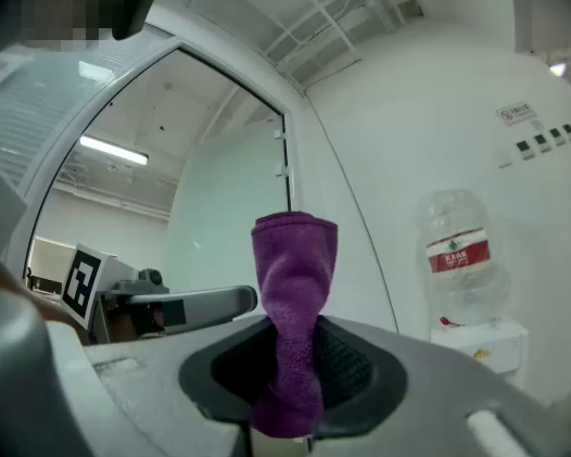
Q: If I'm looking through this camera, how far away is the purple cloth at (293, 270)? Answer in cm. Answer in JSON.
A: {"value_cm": 10.0}
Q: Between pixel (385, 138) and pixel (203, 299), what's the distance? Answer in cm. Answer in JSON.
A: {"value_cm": 112.3}
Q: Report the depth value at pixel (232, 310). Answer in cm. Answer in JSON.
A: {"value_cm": 12.2}
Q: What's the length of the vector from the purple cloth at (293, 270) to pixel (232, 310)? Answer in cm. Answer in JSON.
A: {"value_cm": 6.7}
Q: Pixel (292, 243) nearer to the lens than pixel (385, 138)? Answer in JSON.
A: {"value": true}
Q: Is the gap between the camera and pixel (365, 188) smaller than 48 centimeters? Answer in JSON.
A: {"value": false}
